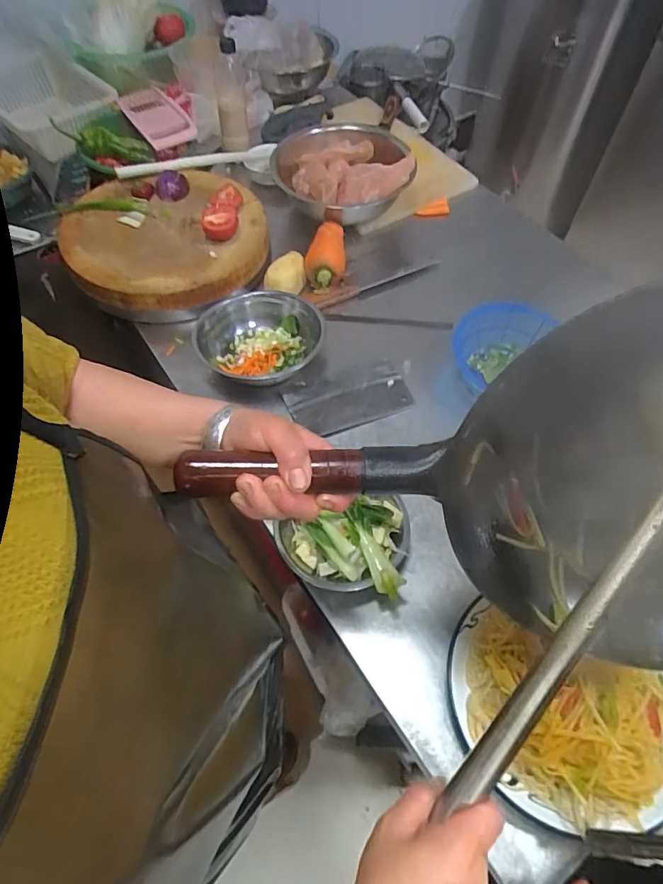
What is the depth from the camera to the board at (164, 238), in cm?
92.5
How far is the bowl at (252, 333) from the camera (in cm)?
82.6
